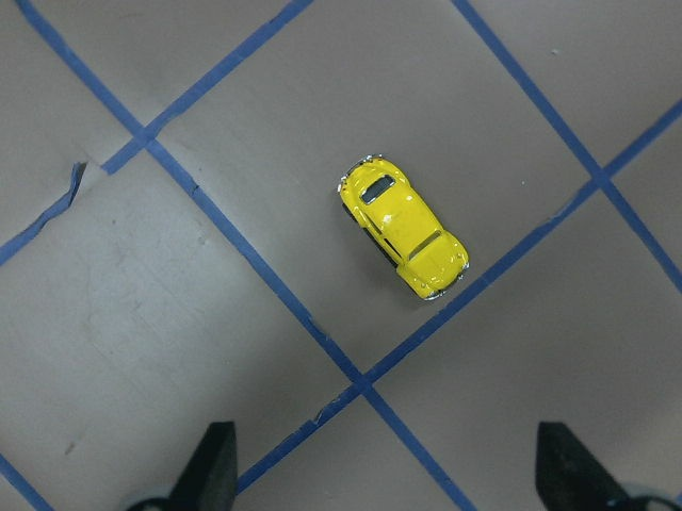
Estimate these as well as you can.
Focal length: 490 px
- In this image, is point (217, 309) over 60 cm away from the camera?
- no
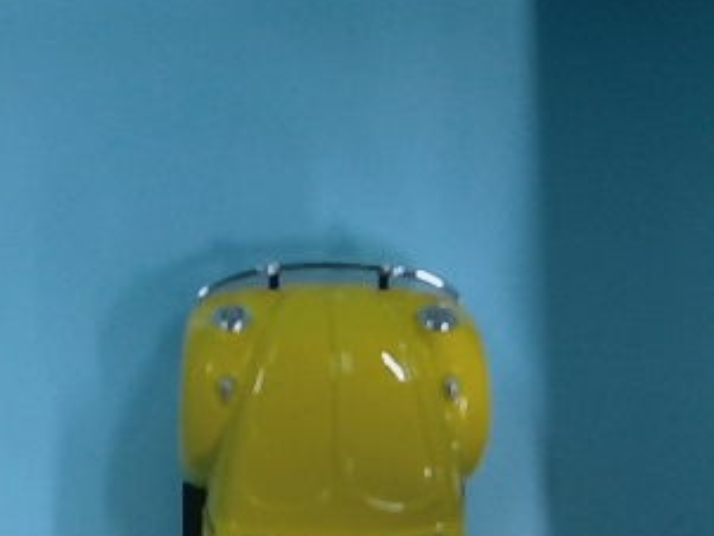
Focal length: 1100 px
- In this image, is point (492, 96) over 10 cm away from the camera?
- yes
